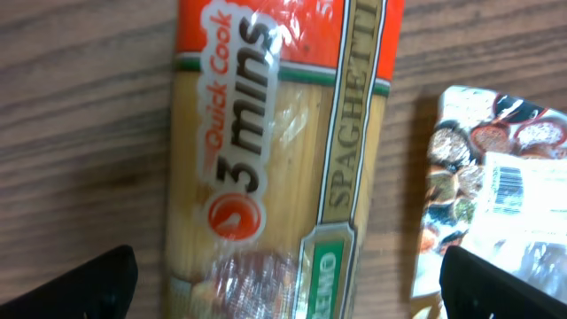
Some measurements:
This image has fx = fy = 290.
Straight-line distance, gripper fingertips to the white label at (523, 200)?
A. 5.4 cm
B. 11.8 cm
B. 11.8 cm
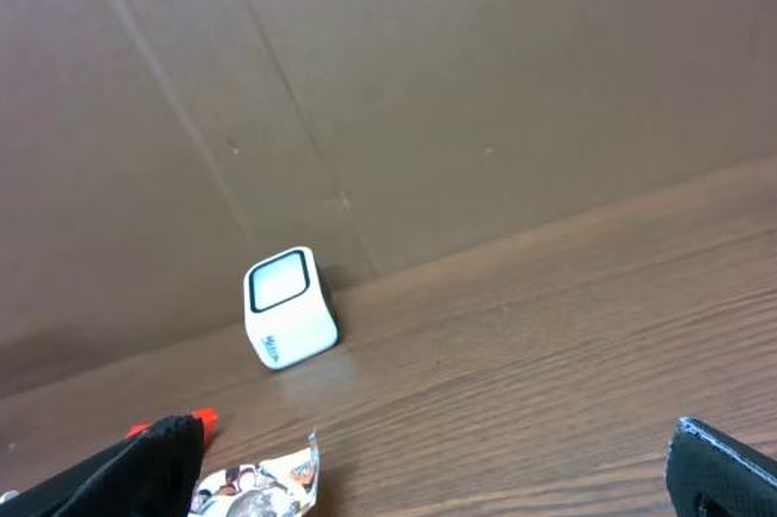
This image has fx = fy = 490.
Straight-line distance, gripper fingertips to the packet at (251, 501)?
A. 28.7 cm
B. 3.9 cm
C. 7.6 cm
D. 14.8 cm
A. 28.7 cm
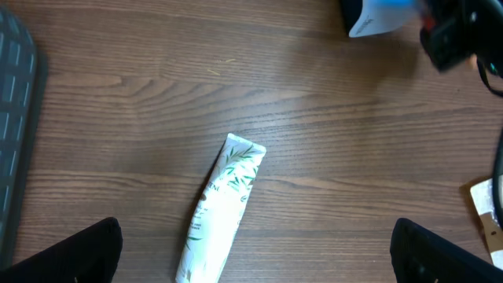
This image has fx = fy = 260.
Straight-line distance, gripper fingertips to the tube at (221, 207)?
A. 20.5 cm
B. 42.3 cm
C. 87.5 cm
A. 20.5 cm
